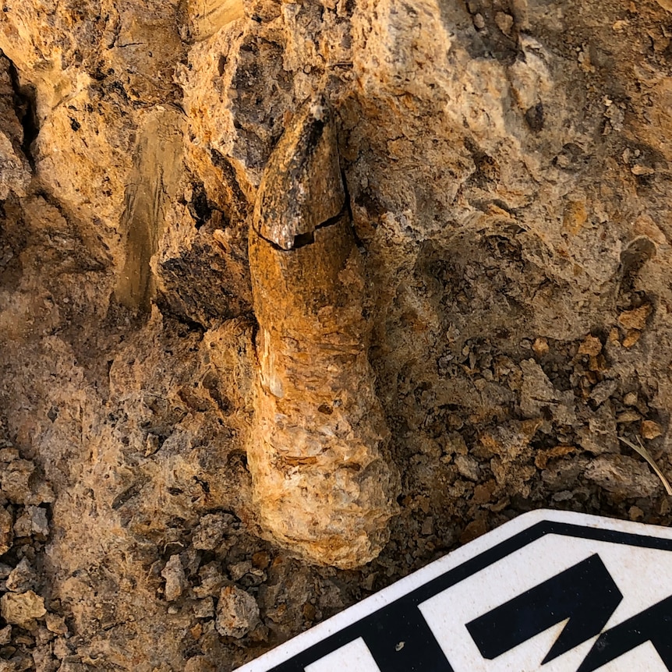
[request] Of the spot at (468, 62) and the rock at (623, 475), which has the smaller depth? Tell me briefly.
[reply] The spot at (468, 62) is nearer.
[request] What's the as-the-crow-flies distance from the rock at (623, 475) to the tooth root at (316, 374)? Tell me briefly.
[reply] roughly 6 cm
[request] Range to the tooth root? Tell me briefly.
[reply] It's 15 cm away.
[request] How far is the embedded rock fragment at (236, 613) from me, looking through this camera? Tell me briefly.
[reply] Its depth is about 17 cm.
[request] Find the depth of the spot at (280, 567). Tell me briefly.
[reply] The camera is 17 cm from the spot at (280, 567).
